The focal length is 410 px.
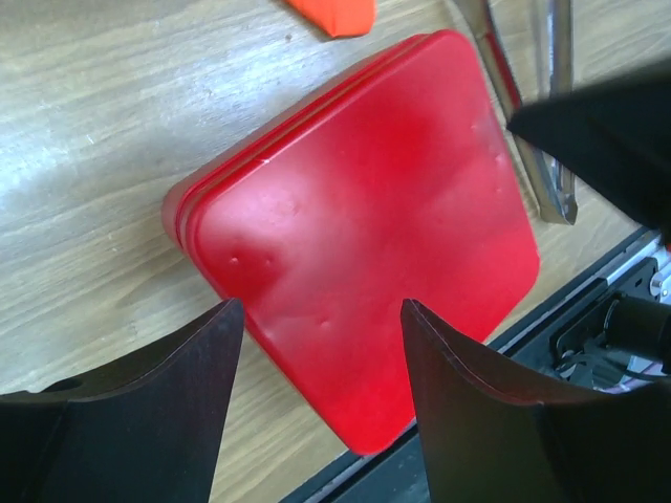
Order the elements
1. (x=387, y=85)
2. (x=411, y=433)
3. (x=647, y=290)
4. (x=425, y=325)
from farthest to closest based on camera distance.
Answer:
(x=647, y=290), (x=411, y=433), (x=387, y=85), (x=425, y=325)

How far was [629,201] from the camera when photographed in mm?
174

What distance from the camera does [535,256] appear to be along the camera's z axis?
0.279 meters

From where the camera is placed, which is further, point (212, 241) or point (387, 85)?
point (387, 85)

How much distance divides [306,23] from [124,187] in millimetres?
143

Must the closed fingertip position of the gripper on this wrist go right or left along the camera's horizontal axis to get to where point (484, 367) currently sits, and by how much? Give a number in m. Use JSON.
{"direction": "right", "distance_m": 0.037}

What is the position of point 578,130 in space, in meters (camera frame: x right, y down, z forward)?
(0.104, -0.055, 0.176)

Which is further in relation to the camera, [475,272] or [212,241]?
[475,272]

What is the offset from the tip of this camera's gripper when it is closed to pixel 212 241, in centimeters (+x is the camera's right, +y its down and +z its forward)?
(-4.6, -2.5, 2.1)

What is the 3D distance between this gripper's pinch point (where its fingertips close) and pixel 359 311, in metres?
0.067

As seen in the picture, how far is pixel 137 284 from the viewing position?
222mm

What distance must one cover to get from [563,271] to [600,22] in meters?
0.237

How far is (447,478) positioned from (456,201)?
0.171 m

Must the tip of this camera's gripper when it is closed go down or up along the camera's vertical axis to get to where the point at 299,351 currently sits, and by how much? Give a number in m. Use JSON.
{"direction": "down", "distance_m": 0.028}

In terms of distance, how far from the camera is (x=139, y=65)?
20.7 cm

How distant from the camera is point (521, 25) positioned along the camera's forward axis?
331mm

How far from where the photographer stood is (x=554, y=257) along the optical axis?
0.401 m

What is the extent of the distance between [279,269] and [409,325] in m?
0.074

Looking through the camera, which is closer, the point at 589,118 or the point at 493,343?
the point at 589,118

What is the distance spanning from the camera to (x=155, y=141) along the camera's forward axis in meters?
0.216

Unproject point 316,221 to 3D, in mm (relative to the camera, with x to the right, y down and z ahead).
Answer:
(-10, -16, 193)

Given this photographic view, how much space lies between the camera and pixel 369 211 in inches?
8.14

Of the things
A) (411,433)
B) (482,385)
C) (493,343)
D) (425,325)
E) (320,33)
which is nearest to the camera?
(482,385)

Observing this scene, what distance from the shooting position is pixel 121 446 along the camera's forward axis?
0.067 meters

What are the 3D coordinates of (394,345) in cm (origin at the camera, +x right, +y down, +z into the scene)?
(3.1, 4.9, 22.9)

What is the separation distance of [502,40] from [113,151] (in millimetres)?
297

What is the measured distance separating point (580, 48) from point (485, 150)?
0.228 metres
